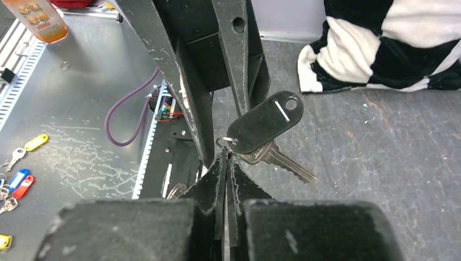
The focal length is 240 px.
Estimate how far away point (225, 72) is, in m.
0.19
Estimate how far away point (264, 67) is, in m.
0.19
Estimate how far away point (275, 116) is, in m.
0.13
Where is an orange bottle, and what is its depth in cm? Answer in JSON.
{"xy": [34, 12], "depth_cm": 54.8}
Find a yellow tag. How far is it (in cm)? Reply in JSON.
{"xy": [41, 138], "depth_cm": 52.0}
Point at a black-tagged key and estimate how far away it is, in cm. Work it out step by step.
Pixel: (275, 115)
Opposite edges: (254, 107), (274, 137)
Apparent span = √((274 − 254)² + (137 − 107)²) = 36 px
Physical span ≈ 2.1 cm
Distance = focal length × physical span / apparent span = 240 × 2.1 / 36 = 14.0 cm
